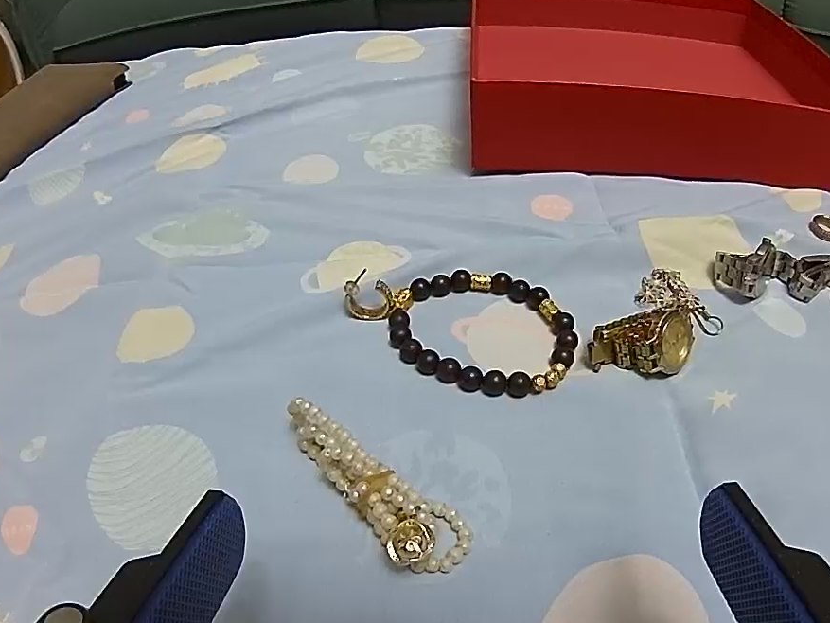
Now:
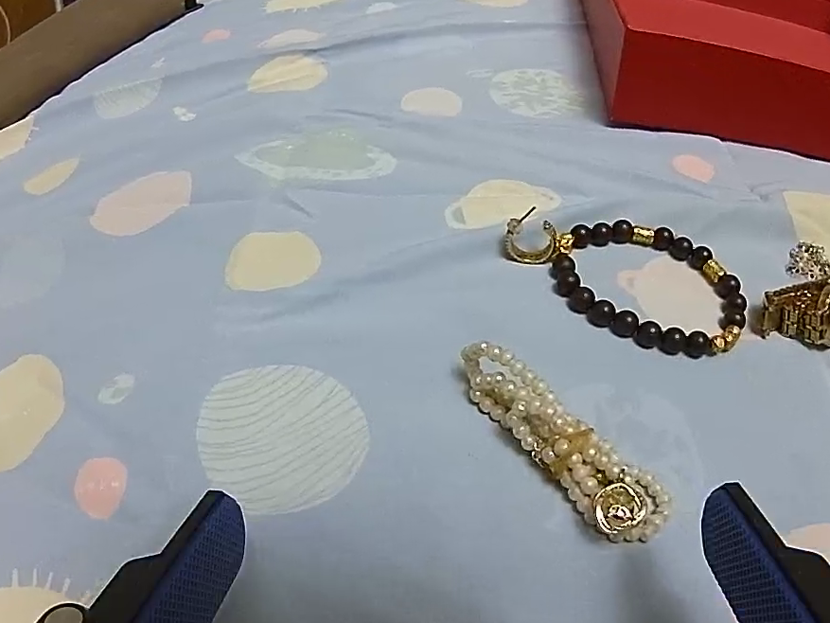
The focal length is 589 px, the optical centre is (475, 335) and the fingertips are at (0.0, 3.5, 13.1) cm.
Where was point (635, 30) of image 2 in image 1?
[481, 82]
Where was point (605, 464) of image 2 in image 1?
[401, 502]
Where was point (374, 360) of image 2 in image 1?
[227, 417]
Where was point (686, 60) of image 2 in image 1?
[542, 102]
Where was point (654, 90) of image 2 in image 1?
[513, 135]
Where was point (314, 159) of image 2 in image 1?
[201, 237]
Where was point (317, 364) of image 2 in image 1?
[182, 423]
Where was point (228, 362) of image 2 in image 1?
[113, 424]
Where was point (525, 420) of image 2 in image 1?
[334, 465]
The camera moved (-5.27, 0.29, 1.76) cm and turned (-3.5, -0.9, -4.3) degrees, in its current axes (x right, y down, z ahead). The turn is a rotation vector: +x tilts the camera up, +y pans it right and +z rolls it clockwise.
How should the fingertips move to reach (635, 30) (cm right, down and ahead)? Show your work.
Same point in image 1: (481, 82)
Lens distortion: too large to triangulate
Depth by eye ~ 22.1 cm
Right of the camera ~ 6.8 cm
Down from the camera ~ -13.0 cm
Offset = (right, down, depth) - fingertips = (6.8, -13.0, 22.1) - (0.0, 3.5, 13.1) = (6.8, -16.5, 9.0) cm
Between the fingers? no
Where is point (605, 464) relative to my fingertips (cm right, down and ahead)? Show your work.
Same point in image 1: (401, 502)
Lens distortion: small
With the camera's turn undone = (401, 502) rotated by (3.5, 0.9, 4.3) degrees = (401, 458)
Shift in x = 401 - 605 = -204 px
Pixels from centre = 401 - 475 = -74 px
Depth = (focal length * move right - pixels from centre * move ahead) / shift = (589 * (-5.27) - (-74) * 1.76) / (-204) = (-3104.03 - (-130.24)) / (-204) = -2973.79 / (-204) = 14.6 cm
Right of the camera = (x - centre x) * depth / focal length = (605 - 475) * 14.6 / 589 = 3.2 cm
Down from the camera = (y - centre y) * depth / focal length = (464 - 335) * 14.6 / 589 = 3.2 cm
Offset = (right, down, depth) - fingertips = (3.2, 3.2, 14.6) - (0.0, 3.5, 13.1) = (3.2, -0.3, 1.5) cm
Between the fingers? no
